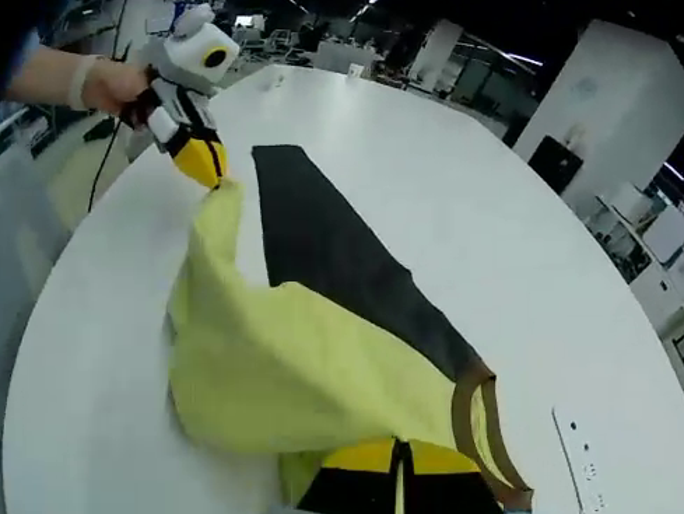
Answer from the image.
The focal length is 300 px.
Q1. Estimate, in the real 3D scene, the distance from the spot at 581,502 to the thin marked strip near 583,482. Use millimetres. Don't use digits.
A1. Twenty-four millimetres

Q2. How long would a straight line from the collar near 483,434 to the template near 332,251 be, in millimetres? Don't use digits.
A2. Two hundred twenty-two millimetres

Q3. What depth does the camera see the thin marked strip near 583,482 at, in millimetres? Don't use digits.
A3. One hundred fifty-six millimetres

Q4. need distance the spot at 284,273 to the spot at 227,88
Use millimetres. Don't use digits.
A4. Eight hundred one millimetres

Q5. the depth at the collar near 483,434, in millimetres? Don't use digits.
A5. One hundred eighty-two millimetres

